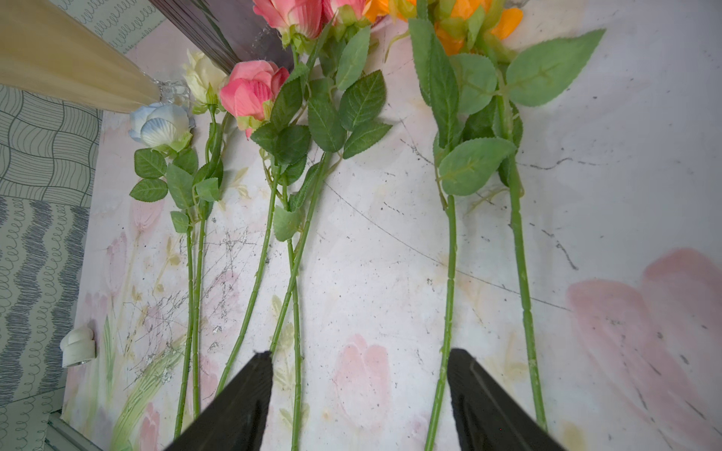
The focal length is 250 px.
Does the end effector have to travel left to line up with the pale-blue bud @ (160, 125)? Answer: yes
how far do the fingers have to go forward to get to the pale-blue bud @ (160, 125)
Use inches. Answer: Still 11.8 in.
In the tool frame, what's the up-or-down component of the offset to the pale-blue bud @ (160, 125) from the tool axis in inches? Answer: Jog 1.7 in up.
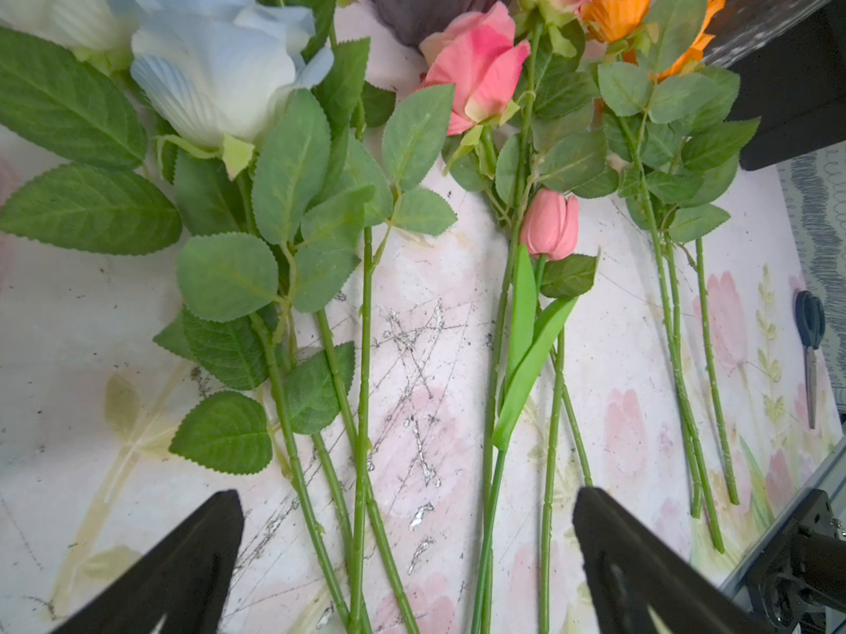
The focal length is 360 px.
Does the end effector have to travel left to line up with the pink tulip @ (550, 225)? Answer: no
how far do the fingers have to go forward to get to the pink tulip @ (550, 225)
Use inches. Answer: Still 6.4 in.
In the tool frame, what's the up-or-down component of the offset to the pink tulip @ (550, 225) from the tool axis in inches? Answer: Jog 1.2 in up.
